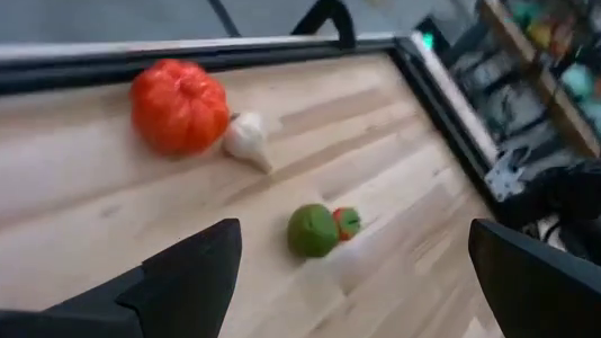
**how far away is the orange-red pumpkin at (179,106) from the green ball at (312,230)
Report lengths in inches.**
roughly 6.0 inches

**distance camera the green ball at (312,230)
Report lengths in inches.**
roughly 12.9 inches

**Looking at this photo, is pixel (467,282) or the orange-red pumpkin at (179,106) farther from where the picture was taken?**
pixel (467,282)

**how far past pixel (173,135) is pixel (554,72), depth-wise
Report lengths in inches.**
roughly 43.7 inches

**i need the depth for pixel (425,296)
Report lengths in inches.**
roughly 16.8 inches

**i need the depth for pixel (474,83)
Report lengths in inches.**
roughly 99.9 inches

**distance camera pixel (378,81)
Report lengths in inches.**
roughly 23.2 inches

